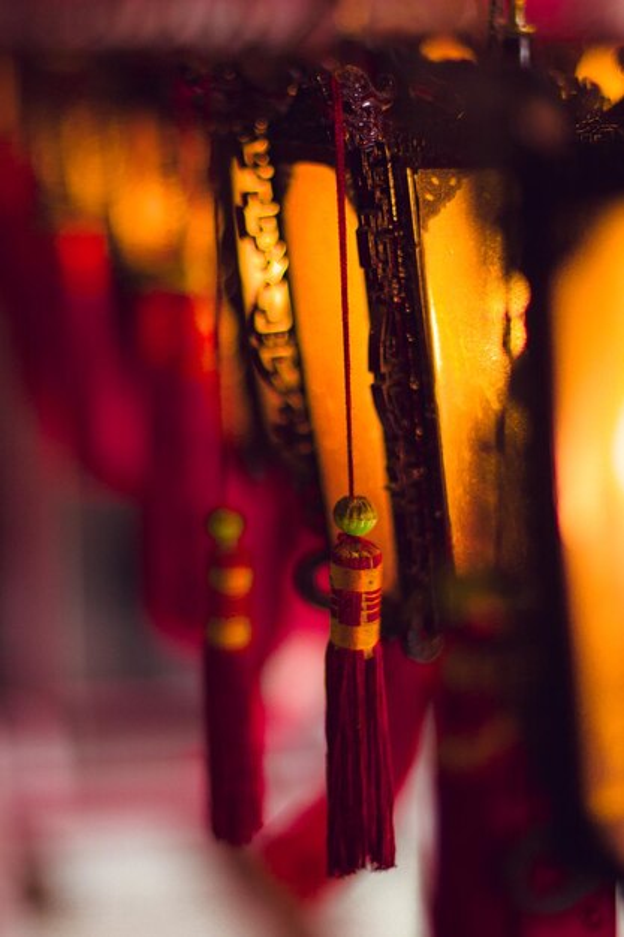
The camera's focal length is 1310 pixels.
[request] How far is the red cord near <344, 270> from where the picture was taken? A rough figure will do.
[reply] ~487 millimetres.
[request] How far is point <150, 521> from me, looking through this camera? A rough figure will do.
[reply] ~620 millimetres.
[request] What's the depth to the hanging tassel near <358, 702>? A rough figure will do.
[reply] ~495 millimetres.
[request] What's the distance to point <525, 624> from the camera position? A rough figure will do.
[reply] ~517 millimetres.
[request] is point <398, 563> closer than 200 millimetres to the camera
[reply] No.
